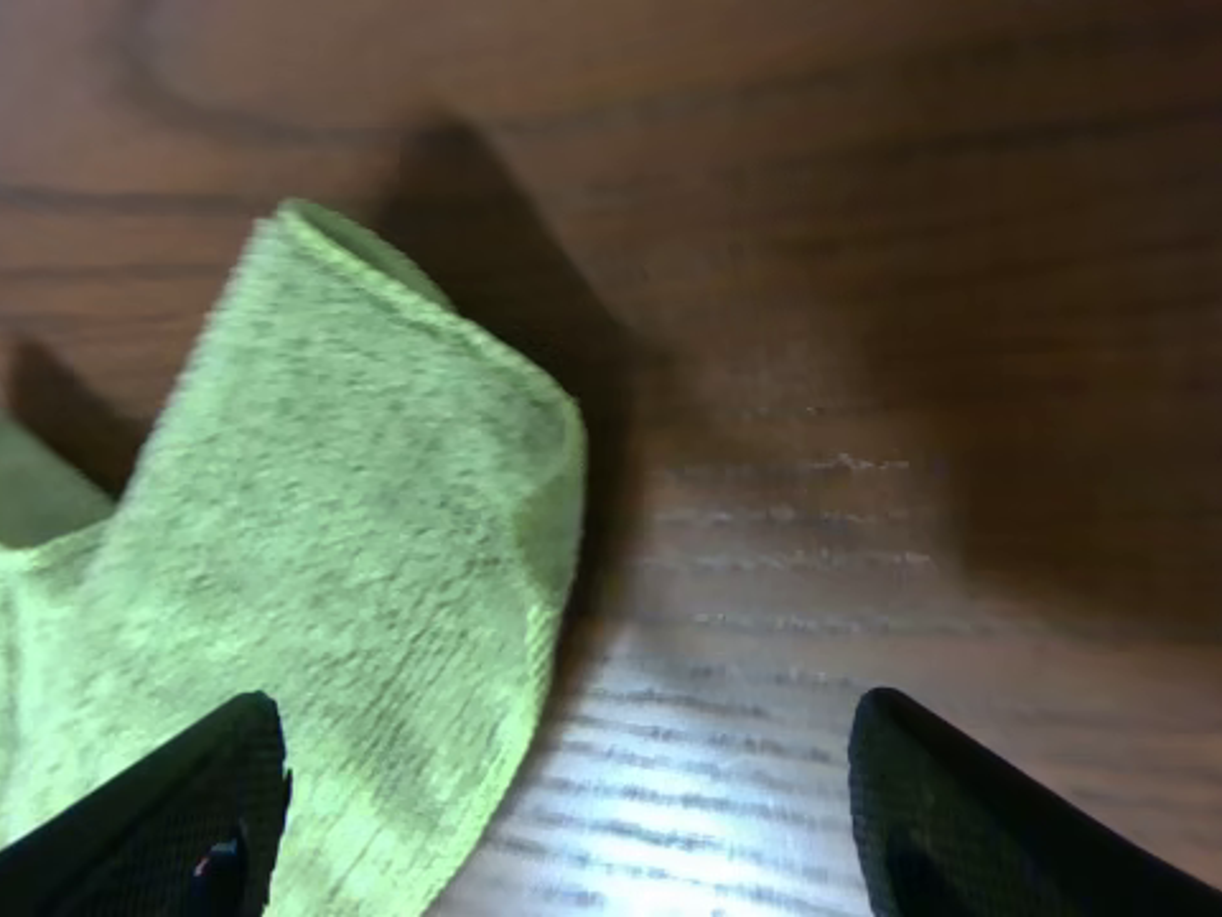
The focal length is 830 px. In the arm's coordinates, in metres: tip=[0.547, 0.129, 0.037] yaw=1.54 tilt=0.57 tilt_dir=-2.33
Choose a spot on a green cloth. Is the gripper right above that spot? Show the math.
Green cloth: at (322, 564)
Spot straight below the gripper: (672, 654)
Gap right in the image ≈ -0.052 m
Gap up in the image ≈ 0.014 m
Image right, in the arm's axes = (cos(yaw), sin(yaw)) = (cos(1.54), sin(1.54)) = (0.031, 1.000)
Image up, in the arm's axes = (-sin(yaw), cos(yaw)) = (-1.000, 0.031)
Move = gap right × image right + gap up × image up = -0.052 × (0.031, 1.000) + 0.014 × (-1.000, 0.031) = (-0.016, -0.052) m
Goal = tip + move = (0.547, 0.129) + (-0.016, -0.052) = (0.531, 0.077) m
Distance to move = √((-0.016)² + (-0.052)²) = 0.054 m
Lined up (within 0.02 m)? 0.054 ≥ 0.02, so no
